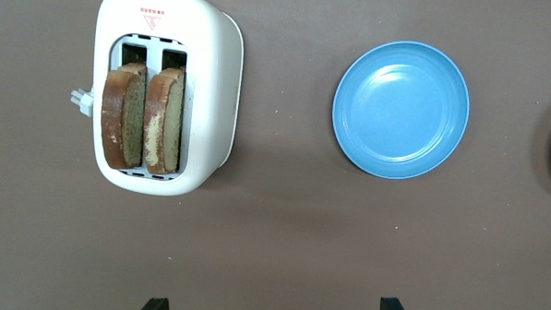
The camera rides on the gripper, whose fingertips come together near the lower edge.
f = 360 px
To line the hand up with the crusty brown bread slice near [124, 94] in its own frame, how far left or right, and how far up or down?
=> Left by 15.2 cm and up by 11.7 cm.
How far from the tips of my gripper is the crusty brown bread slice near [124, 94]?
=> About 26.0 cm.
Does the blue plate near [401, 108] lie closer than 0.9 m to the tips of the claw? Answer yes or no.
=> Yes.
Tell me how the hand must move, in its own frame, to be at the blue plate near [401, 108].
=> Right by 16.2 cm, up by 12.1 cm and forward by 37.8 cm.
